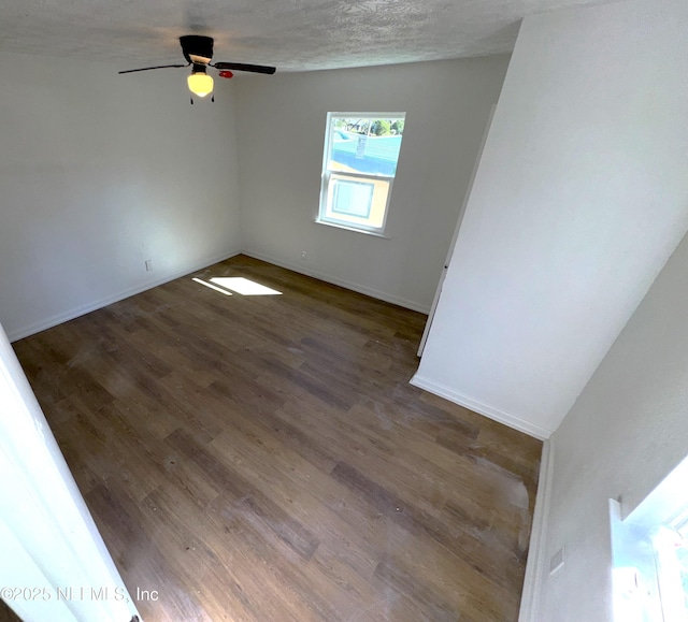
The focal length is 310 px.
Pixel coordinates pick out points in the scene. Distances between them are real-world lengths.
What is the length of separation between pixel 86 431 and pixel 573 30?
328 centimetres

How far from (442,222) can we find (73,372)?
3.34m

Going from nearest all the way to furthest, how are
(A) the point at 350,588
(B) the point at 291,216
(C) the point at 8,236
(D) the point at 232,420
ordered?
(A) the point at 350,588
(D) the point at 232,420
(C) the point at 8,236
(B) the point at 291,216

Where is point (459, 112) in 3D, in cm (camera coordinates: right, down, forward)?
(98, -169, 262)

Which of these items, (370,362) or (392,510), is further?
(370,362)

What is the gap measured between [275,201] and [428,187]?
197cm

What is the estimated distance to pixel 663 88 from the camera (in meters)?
1.28

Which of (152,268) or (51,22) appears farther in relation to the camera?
(152,268)

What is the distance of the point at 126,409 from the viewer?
6.68 feet

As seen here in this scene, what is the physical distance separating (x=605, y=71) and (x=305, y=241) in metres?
3.07

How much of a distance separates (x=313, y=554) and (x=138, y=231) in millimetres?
3342

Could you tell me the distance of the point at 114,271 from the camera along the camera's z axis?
3.15 m

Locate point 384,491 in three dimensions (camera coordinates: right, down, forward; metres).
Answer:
(0.22, 1.00, 1.71)

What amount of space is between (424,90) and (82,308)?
376cm

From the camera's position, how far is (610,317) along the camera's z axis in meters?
1.67

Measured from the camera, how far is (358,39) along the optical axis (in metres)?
1.85

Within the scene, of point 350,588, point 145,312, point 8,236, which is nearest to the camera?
point 350,588

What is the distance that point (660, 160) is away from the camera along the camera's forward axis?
4.46 feet

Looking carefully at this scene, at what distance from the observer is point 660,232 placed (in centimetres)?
144

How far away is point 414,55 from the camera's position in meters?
2.31

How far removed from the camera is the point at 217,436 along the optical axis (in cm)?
192

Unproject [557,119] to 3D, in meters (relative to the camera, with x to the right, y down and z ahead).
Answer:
(1.03, -0.92, 1.49)

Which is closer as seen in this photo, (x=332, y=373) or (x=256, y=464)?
(x=256, y=464)
